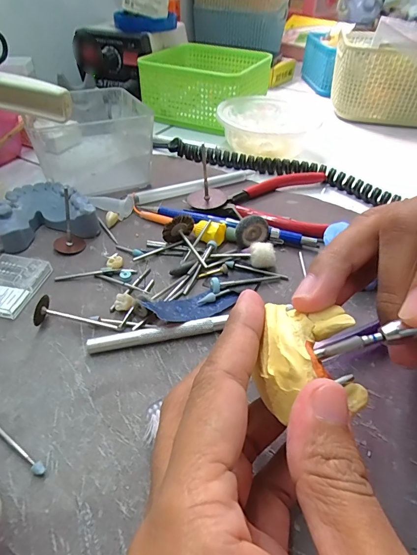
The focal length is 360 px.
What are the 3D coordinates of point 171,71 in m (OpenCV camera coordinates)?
(-0.041, -0.227, 0.397)

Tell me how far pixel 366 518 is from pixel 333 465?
0.013m

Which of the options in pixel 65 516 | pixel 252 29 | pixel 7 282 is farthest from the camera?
pixel 252 29

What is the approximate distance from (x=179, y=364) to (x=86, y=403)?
0.158ft

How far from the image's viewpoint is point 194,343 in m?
0.197

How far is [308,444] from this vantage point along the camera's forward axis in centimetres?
9.7

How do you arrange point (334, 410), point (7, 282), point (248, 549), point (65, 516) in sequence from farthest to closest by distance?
point (7, 282)
point (65, 516)
point (334, 410)
point (248, 549)

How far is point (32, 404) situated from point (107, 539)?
68 mm

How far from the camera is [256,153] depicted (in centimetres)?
35.1

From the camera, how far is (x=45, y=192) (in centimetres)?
27.3

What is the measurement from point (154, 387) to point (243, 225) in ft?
0.406

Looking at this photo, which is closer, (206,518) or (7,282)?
(206,518)

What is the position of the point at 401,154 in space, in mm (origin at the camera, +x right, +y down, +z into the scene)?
(236, -150, 441)

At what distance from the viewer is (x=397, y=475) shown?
0.150 metres

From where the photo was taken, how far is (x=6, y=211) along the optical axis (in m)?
0.246

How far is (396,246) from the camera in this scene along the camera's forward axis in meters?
0.127

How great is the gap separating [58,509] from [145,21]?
19.59 inches

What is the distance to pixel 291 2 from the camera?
28.95 inches

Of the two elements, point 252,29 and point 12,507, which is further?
point 252,29

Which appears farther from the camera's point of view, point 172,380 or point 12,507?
point 172,380

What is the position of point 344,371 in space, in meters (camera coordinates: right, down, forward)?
(0.071, 0.049, 0.188)

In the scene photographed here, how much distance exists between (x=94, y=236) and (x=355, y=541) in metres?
0.236

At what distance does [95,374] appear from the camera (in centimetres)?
18.1
